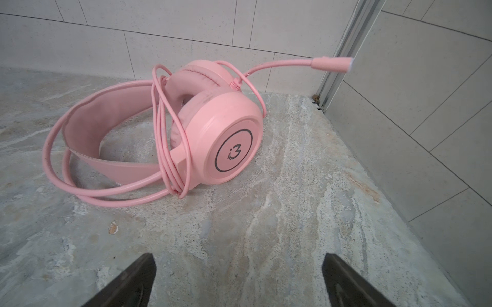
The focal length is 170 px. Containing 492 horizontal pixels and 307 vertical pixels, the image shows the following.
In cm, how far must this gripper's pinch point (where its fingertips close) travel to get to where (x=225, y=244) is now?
8.1

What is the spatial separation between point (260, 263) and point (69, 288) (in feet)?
0.511

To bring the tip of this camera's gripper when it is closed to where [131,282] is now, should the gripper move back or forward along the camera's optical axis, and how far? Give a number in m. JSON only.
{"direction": "back", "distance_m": 0.020}

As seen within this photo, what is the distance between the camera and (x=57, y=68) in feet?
1.178

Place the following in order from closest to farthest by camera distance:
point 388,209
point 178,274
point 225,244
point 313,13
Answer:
point 178,274
point 225,244
point 388,209
point 313,13

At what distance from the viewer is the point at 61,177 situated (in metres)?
0.194

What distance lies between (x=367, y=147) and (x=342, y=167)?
13.3cm

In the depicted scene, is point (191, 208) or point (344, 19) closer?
point (191, 208)

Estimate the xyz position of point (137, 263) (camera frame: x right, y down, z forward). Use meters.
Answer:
(-0.049, 0.045, 0.084)

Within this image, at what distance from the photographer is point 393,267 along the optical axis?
0.183 m

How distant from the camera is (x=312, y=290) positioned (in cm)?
15.7

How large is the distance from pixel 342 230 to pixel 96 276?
0.809ft

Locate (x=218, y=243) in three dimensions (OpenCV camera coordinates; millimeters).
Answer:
(-19, 72, 171)

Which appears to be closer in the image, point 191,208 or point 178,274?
point 178,274

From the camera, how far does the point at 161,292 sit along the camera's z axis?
5.52 inches

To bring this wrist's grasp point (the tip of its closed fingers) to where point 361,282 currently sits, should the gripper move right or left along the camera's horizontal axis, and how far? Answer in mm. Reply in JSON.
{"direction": "right", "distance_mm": 51}

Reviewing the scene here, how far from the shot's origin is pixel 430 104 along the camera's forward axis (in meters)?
0.258

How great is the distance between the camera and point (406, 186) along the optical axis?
0.939 ft

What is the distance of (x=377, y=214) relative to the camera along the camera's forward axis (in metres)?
0.225

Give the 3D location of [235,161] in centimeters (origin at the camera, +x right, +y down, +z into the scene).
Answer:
(-0.2, -0.4, 19.5)

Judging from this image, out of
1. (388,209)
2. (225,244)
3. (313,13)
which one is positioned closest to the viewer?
(225,244)

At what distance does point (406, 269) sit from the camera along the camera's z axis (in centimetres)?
18.3

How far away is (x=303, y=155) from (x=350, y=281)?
0.227m

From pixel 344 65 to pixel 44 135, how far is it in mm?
352

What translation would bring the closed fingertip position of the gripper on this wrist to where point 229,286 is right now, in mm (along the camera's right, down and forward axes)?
(-5, 48, 55)

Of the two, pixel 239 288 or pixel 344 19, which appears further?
pixel 344 19

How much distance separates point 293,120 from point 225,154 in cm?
22.7
